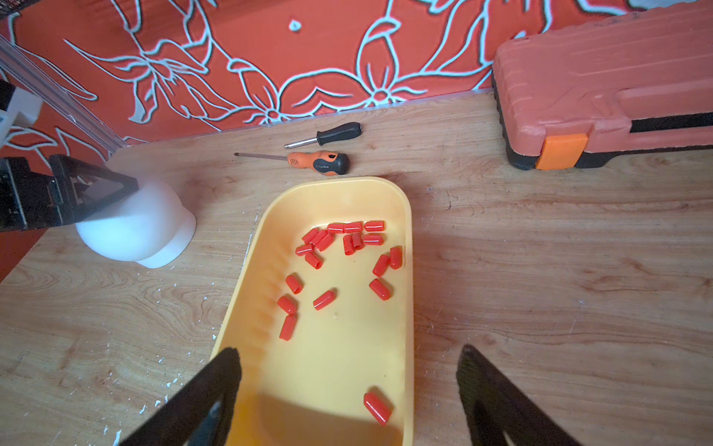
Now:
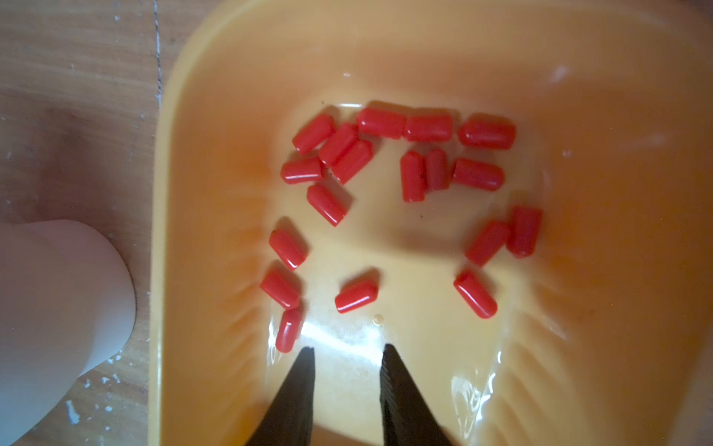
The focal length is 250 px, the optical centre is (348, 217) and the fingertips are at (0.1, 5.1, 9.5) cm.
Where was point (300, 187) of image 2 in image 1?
[303, 255]
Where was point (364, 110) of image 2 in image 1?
[329, 225]
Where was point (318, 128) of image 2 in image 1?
[311, 233]
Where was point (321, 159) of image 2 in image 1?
[312, 243]
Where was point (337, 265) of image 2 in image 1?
[316, 290]
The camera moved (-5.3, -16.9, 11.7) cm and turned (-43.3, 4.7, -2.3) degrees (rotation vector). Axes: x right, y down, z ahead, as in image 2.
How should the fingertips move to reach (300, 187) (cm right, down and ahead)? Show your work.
Same point in image 1: (303, 255)
Lens distortion: small
With the camera's turn undone = (303, 255) rotated by (43.3, -4.7, 2.3) degrees = (271, 39)
Disparity in y = 39 - 187 = -148 px
Pixels from centre = 39 - 217 = -178 px
Depth = (focal length · move down - pixels from centre · move ahead) / disparity = (250 · (-16.9) - (-178) · 11.7) / (-148) = (-4225 - (-2082.6)) / (-148) = -2142.4 / (-148) = 14.5 cm
Right of the camera = (x - centre x) · depth / focal length = (300 - 348) · 14.5 / 250 = -2.8 cm
Down from the camera = (y - centre y) · depth / focal length = (187 - 217) · 14.5 / 250 = -1.7 cm
From the fingertips = (right, down, depth) - fingertips = (-2.8, -1.7, 14.5) - (0.1, 5.1, 9.5) = (-2.9, -6.8, 5.0) cm
Between the fingers? no
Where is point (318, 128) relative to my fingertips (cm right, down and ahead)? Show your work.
Same point in image 1: (311, 233)
Lens distortion: small, but non-square pixels can throw off triangulation
Depth ≈ 12.8 cm
Right of the camera ≈ -1.6 cm
Down from the camera ≈ -4.3 cm
From the fingertips = (right, down, depth) - fingertips = (-1.6, -4.3, 12.8) - (0.1, 5.1, 9.5) = (-1.7, -9.4, 3.3) cm
Between the fingers? no
